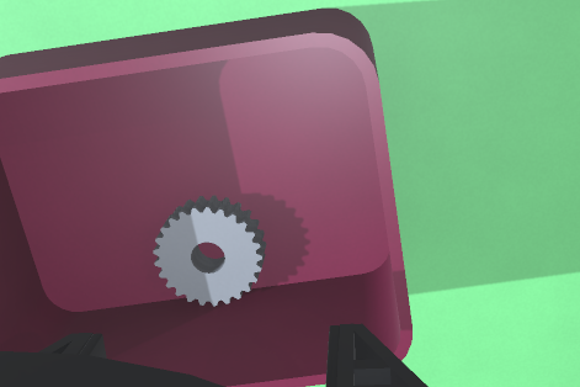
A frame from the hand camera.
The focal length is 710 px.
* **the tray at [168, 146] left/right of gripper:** left
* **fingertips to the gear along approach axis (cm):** 4.8
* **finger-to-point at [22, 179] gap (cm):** 7.9
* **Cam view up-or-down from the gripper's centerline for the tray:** up
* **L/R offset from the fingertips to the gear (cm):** 1.3 left
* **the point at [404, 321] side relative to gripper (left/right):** right
